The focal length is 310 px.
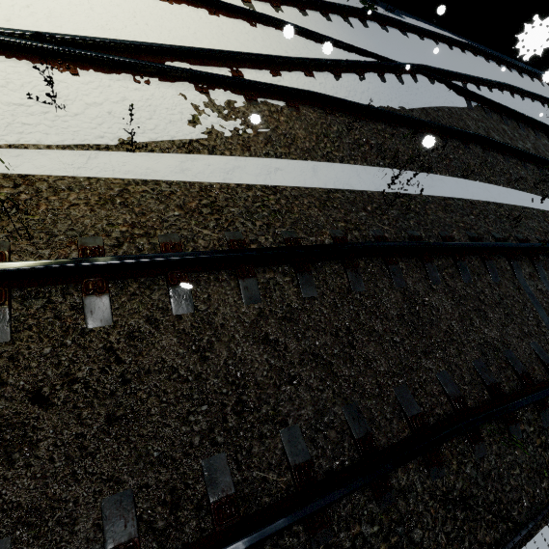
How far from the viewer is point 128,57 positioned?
3.88 m

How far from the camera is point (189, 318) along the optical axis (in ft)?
8.73

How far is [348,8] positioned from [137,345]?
904 centimetres

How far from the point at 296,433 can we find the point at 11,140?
3695mm

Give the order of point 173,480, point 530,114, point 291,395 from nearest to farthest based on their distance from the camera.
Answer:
point 173,480, point 291,395, point 530,114

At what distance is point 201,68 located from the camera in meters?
4.38

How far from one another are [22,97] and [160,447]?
11.5ft

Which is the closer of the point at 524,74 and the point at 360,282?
the point at 360,282

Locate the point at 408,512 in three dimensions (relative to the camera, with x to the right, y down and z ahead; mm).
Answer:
(1126, 2004, 2555)

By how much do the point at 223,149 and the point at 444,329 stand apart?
3.60 meters

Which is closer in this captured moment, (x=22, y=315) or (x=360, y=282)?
(x=22, y=315)

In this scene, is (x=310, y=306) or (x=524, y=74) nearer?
(x=310, y=306)

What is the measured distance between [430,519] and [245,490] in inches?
67.1

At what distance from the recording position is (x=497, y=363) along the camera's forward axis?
386 centimetres

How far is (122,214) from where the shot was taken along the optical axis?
2.94 m

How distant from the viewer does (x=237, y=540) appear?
1874 millimetres

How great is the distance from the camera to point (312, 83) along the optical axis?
540cm

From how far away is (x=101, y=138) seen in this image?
333 cm

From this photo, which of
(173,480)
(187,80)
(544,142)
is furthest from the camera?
(544,142)

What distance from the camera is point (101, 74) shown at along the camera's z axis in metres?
3.59

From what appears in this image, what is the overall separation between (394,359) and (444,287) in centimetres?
157

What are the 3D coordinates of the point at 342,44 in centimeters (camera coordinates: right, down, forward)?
(140, -477, 648)

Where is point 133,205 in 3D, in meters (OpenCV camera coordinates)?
(-1.39, -0.67, 3.06)
